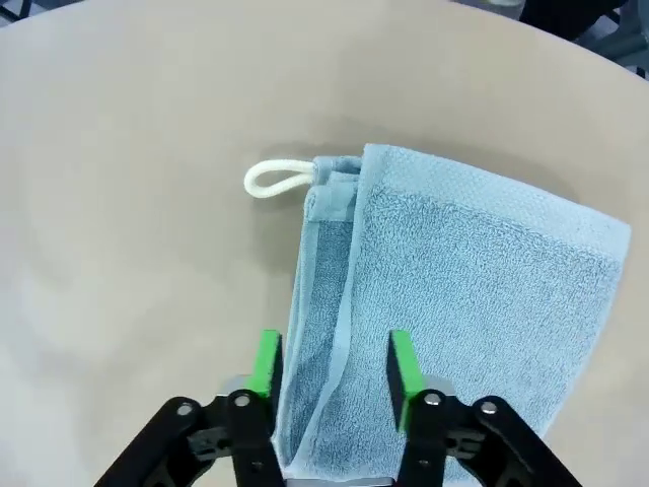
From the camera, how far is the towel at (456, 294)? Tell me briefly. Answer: The depth is 162 mm.
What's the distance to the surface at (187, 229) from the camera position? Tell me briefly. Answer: Looks like 190 mm.
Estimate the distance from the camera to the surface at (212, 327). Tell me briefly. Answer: The surface at (212, 327) sits about 202 mm away.
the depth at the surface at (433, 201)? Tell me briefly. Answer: 153 mm from the camera.
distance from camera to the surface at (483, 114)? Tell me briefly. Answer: It's roughly 170 mm from the lens.
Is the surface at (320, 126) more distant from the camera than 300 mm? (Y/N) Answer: N
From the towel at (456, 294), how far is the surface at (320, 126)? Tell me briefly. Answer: approx 104 mm
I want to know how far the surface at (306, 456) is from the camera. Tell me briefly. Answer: The surface at (306, 456) sits about 174 mm away.
